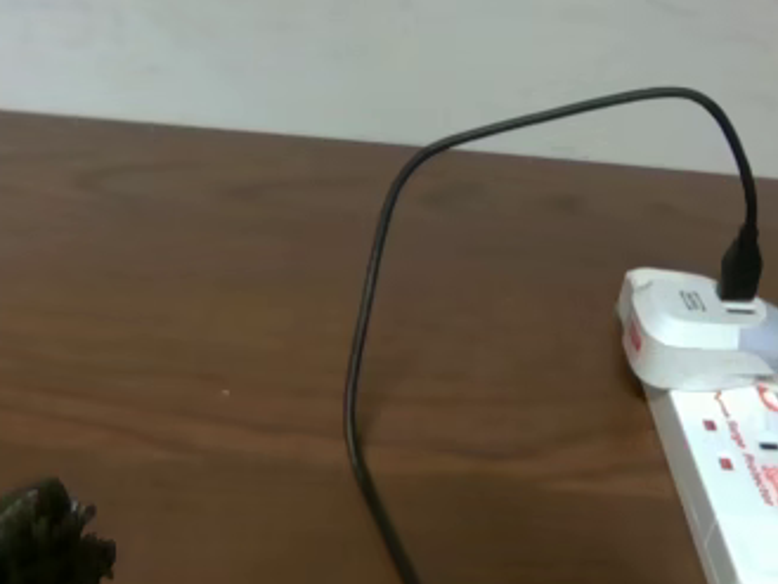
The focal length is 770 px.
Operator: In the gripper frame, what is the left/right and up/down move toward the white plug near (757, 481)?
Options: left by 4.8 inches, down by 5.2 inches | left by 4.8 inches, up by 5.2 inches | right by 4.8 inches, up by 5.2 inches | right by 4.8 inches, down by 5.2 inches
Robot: right by 4.8 inches, down by 5.2 inches
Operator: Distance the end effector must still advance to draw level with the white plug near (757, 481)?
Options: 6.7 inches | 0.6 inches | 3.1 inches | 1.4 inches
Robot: 6.7 inches
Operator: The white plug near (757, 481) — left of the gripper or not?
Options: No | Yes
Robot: No
